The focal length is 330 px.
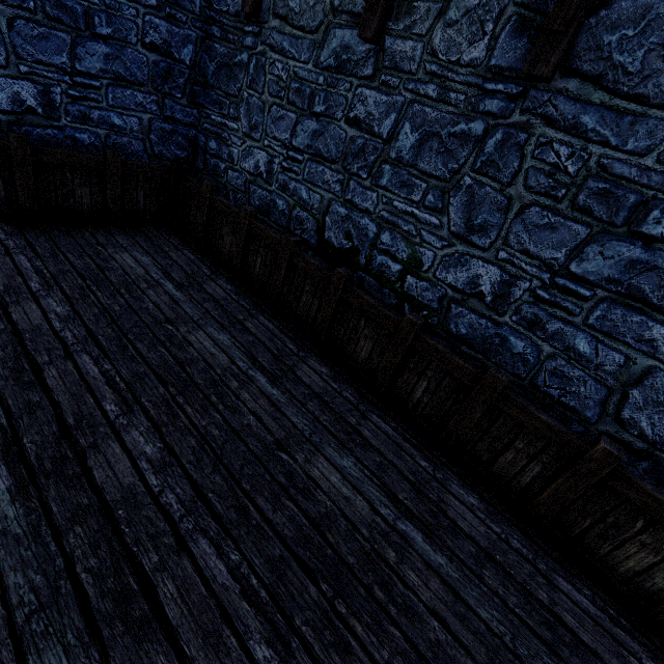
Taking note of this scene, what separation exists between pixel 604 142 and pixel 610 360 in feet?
5.50

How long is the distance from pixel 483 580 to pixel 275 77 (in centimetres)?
577

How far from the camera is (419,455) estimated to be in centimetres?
333

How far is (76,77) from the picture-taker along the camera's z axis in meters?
4.13

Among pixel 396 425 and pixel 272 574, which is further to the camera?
pixel 396 425

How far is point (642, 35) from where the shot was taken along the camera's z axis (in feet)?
7.33

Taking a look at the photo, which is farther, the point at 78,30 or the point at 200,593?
the point at 78,30

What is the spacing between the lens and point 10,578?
1.71 meters

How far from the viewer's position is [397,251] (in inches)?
146

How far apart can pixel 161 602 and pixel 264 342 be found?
2609mm

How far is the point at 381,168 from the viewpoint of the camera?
3.62m

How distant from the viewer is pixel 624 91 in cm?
234

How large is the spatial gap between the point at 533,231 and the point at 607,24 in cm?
141

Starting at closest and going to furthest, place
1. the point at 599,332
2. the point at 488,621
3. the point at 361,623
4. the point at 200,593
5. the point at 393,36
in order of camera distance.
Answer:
the point at 200,593, the point at 361,623, the point at 488,621, the point at 599,332, the point at 393,36

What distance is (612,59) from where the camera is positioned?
2.35 meters

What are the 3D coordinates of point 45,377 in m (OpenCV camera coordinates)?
(-2.34, 0.37, 2.71)

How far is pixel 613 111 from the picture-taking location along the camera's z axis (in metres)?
2.40

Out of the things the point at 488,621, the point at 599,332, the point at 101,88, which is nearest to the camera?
the point at 488,621

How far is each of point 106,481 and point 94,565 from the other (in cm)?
51

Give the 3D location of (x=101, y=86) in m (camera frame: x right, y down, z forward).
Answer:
(-3.02, -3.21, 4.34)

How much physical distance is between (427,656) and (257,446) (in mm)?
1758

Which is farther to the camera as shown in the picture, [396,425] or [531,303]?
[396,425]

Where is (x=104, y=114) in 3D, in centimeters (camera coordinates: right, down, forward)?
(-310, -296, 452)
